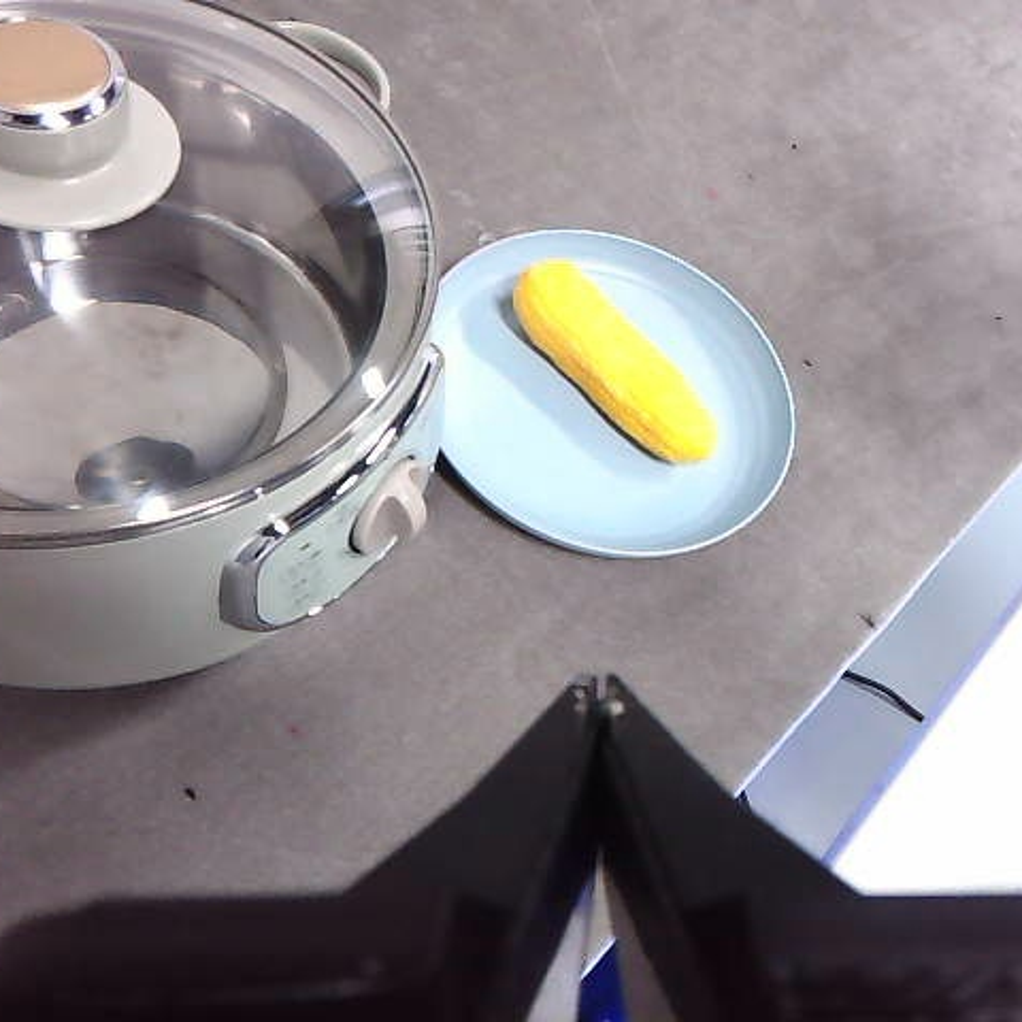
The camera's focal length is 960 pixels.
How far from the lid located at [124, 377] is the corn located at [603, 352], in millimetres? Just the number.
218
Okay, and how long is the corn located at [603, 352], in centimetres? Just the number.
13.4
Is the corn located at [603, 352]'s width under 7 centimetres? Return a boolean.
true
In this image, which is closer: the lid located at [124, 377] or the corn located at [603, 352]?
lid
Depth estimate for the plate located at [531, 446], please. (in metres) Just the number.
0.477
